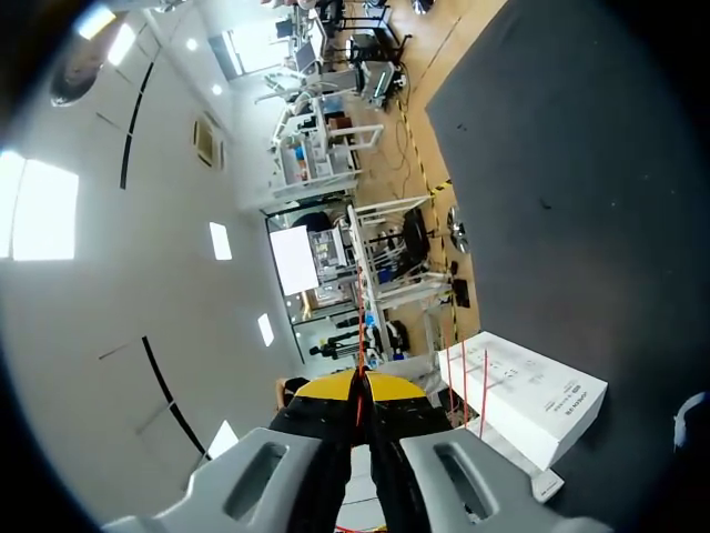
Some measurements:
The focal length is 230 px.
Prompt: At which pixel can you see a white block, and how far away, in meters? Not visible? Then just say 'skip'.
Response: [525, 391], 0.202 metres

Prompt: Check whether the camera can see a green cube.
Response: no

